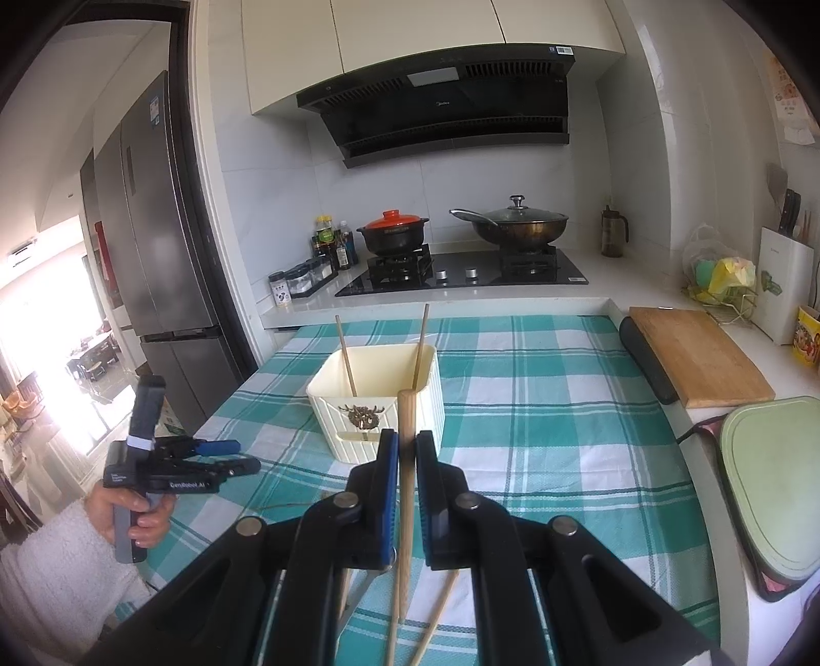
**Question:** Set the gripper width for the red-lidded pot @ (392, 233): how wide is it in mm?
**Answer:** 223

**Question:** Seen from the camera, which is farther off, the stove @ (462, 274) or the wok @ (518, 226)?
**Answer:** stove

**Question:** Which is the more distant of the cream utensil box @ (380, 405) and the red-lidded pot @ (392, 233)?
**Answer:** red-lidded pot

